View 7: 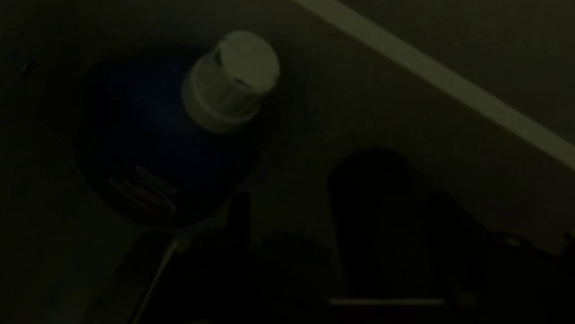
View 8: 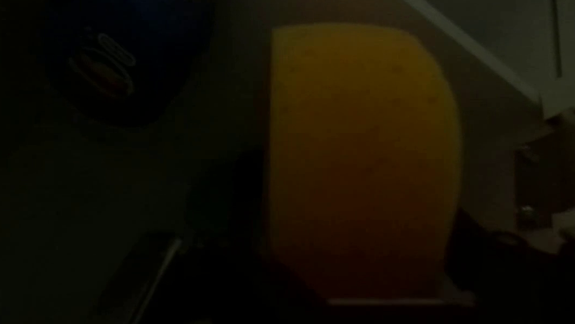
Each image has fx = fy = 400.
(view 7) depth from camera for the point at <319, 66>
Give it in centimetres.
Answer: The point at <319, 66> sits about 13.6 cm away.
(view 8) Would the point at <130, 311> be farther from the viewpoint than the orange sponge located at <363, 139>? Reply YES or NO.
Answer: NO
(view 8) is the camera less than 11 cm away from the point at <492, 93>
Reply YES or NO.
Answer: NO
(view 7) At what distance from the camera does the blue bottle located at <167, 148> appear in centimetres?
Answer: Looks like 13.5 cm.
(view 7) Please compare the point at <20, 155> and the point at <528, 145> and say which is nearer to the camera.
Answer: The point at <528, 145> is nearer.
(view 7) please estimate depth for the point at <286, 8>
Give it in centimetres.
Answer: Approximately 12.1 cm.
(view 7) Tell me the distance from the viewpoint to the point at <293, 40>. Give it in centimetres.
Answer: The camera is 13.1 cm from the point at <293, 40>.
